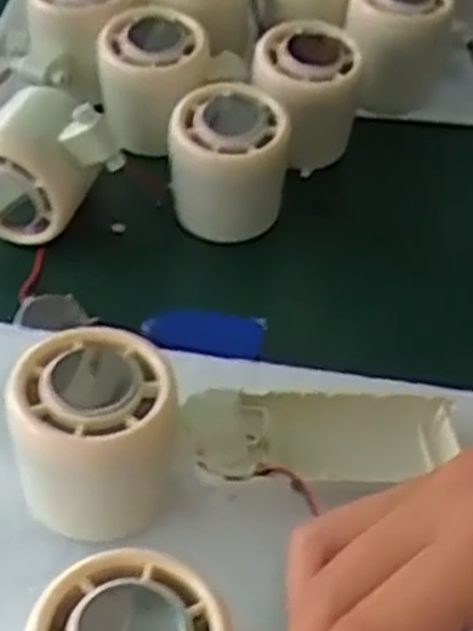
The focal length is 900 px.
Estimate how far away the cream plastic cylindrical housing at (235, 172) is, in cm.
44.0
